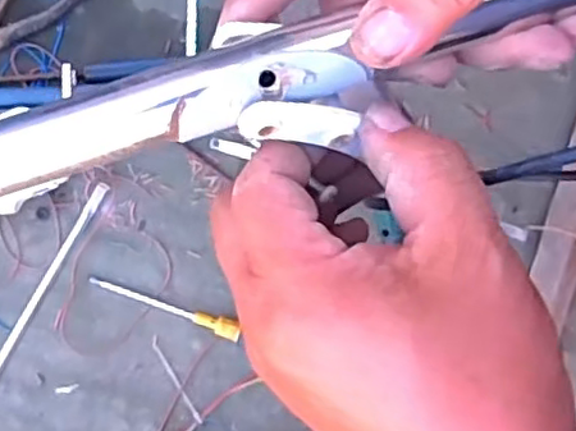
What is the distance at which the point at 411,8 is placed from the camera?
0.749 feet

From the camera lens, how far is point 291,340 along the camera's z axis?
0.23 meters

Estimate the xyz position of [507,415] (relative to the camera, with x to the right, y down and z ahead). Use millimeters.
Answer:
(55, 52, 225)

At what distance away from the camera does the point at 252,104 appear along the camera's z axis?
242 mm

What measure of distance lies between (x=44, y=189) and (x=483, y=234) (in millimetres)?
504

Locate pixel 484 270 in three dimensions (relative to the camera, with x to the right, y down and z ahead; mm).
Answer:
(53, 15, 234)

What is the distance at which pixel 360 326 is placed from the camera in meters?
0.22

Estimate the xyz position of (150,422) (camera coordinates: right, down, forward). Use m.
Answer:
(-0.123, 0.183, 0.692)

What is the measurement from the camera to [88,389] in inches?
26.71

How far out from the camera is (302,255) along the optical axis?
232 mm

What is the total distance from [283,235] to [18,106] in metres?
0.46

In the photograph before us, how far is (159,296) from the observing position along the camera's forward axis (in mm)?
692

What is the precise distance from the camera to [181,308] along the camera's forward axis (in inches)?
27.36

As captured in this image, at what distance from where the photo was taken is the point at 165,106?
0.787 feet
